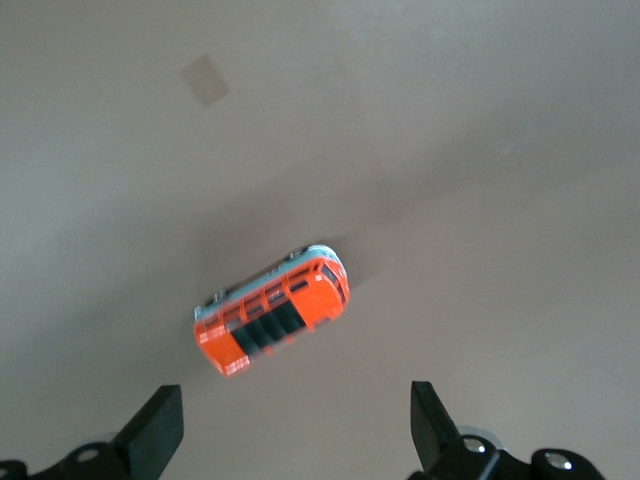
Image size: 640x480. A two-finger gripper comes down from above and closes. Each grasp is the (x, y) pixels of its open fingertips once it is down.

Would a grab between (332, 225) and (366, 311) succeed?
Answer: No

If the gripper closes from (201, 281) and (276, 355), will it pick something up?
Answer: Yes

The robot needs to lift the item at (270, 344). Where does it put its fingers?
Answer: [[247, 258], [305, 339]]

